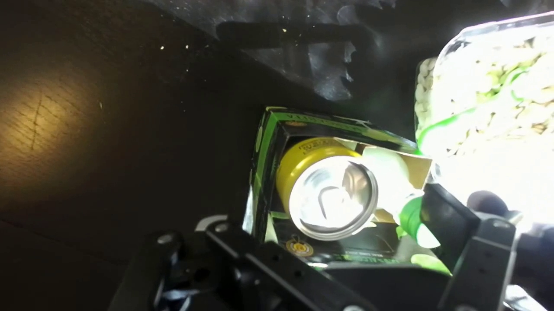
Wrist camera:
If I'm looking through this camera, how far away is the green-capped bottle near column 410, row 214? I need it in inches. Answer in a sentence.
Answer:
The green-capped bottle near column 410, row 214 is at a depth of 7.5 inches.
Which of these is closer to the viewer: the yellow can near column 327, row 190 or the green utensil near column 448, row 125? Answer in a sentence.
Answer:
Measured from the camera, the closer of the yellow can near column 327, row 190 and the green utensil near column 448, row 125 is the yellow can.
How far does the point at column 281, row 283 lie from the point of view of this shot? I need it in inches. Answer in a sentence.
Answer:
Looking through the camera, the point at column 281, row 283 is about 3.2 inches away.
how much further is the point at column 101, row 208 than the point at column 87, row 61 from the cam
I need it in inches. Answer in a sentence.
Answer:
Compared with the point at column 87, row 61, the point at column 101, row 208 is farther from the lens by 1.9 inches.
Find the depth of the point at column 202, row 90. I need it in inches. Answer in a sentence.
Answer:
By my estimate, the point at column 202, row 90 is 11.6 inches from the camera.
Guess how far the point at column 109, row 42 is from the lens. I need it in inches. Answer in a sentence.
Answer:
The point at column 109, row 42 has a depth from the camera of 10.5 inches.
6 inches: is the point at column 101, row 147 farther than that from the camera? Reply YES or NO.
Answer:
YES.
